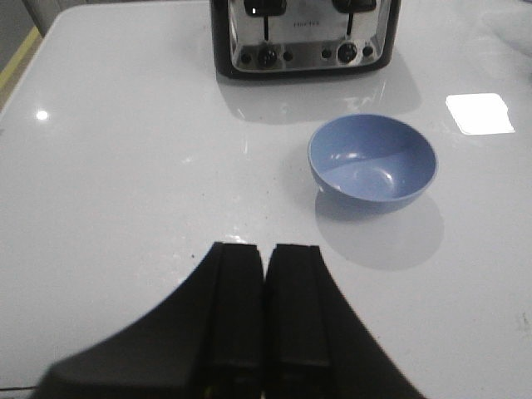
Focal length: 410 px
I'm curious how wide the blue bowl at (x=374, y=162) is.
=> 5.1 in.
